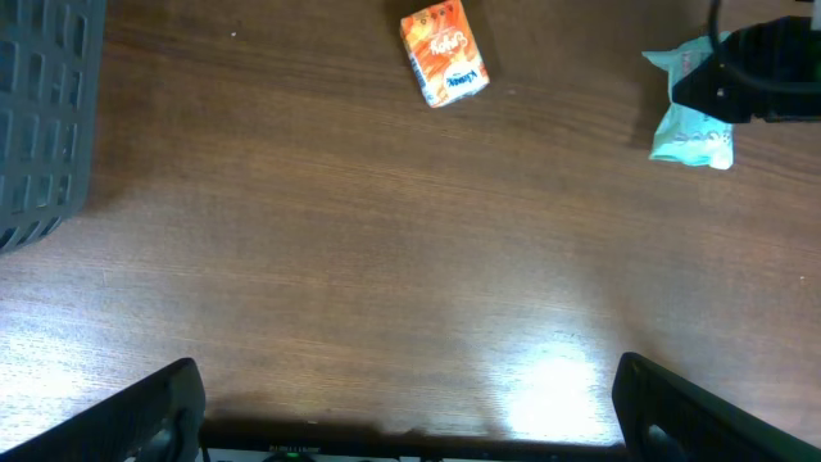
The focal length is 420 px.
the orange carton located at <438, 36> depth along approach from the jaw tips ... 30 cm
side shift to align with the orange carton located at <438, 36> ... right: 2 cm
